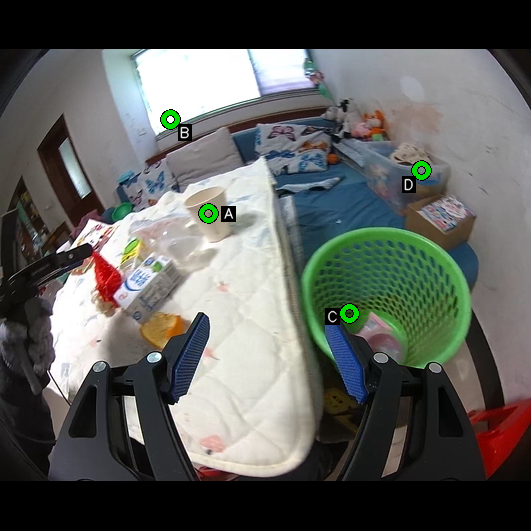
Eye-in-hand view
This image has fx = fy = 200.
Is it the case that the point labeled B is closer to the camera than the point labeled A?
No
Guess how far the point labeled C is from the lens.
Depth: 0.455 m.
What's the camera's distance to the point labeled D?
About 0.566 m from the camera.
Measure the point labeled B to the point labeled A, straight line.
About 2.554 m.
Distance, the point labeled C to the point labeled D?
roughly 0.638 m
